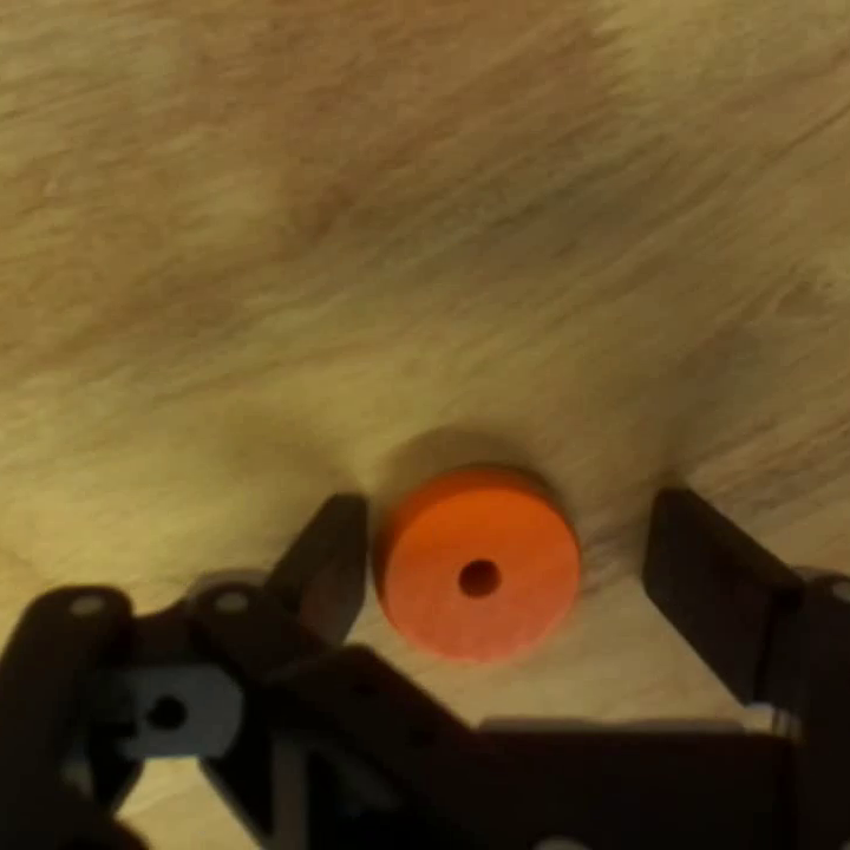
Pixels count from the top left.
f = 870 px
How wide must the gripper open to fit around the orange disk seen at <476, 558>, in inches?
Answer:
1.4 inches
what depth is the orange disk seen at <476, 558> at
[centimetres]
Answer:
15.2 centimetres
